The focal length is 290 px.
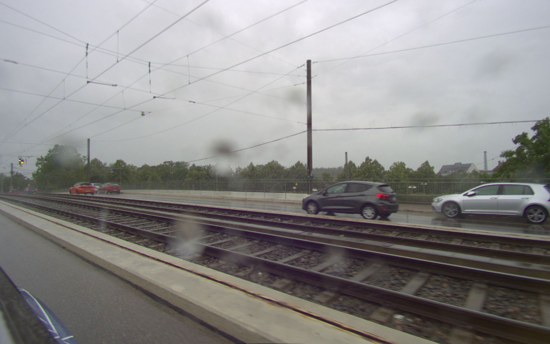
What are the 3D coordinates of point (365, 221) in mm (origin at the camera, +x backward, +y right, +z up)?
(-8824, 2943, -1520)

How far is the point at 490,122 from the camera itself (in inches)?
634

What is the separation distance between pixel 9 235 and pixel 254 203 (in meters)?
15.2

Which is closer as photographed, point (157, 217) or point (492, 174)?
point (157, 217)

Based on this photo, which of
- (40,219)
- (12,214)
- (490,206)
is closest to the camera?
(40,219)

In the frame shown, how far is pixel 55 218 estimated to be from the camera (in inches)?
435

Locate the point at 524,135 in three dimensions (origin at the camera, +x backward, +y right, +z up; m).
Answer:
(-19.80, 17.57, 2.40)

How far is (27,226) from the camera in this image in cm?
901

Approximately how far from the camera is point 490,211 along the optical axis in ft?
36.1

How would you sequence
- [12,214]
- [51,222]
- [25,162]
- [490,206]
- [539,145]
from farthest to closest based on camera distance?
[25,162] > [539,145] > [12,214] > [490,206] > [51,222]

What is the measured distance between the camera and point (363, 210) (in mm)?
10729

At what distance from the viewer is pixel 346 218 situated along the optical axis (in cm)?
960

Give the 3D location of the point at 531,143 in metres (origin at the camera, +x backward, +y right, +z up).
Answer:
(-19.40, 17.69, 1.82)

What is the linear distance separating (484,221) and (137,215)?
43.3 ft

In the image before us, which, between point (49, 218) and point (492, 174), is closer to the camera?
point (49, 218)

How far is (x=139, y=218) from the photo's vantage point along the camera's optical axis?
1012cm

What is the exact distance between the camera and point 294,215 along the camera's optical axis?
1055cm

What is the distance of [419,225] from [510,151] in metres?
19.3

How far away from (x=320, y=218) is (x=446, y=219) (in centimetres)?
773

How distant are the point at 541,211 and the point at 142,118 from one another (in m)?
28.4

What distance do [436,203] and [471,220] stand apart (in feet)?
5.16

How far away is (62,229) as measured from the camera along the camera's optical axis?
7801 millimetres

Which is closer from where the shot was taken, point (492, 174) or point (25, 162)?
point (492, 174)
